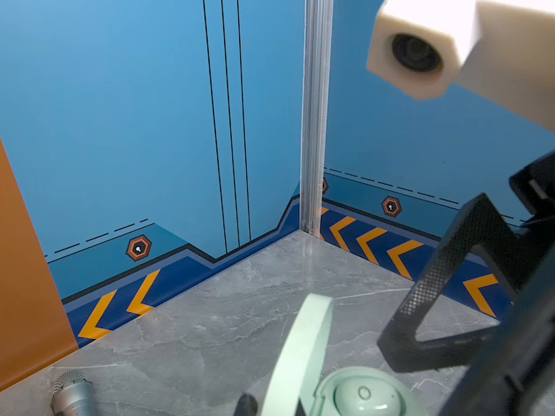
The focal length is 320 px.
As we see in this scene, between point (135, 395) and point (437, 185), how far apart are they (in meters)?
0.625

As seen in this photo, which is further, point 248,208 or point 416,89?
point 248,208

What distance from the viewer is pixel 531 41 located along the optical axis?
0.101 m

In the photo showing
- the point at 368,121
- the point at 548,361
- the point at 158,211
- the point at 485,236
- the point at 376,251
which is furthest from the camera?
the point at 376,251

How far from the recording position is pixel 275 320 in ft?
1.838

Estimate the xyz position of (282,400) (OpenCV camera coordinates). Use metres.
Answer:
(0.001, 0.044, 0.076)

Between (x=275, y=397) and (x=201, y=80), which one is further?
(x=201, y=80)

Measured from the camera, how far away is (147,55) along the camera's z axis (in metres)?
0.502

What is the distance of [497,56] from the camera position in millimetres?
111

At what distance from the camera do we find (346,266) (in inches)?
27.77

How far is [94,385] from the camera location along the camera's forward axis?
0.446 m

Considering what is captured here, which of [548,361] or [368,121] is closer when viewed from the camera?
[548,361]

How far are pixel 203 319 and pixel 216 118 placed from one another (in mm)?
350

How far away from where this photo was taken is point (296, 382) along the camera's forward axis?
0.079 meters

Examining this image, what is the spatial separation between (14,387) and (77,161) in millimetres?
319

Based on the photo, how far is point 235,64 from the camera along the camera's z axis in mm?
620

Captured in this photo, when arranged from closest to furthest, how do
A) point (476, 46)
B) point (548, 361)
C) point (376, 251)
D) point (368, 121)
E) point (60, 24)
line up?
point (548, 361)
point (476, 46)
point (60, 24)
point (368, 121)
point (376, 251)

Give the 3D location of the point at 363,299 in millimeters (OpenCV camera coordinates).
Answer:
(162, 164, 608)

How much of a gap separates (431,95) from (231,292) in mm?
557

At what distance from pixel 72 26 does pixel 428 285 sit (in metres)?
0.504

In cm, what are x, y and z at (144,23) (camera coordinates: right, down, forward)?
(-19.7, -25.3, 48.8)

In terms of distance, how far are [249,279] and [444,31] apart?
60.2cm

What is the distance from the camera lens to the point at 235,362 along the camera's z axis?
483 mm
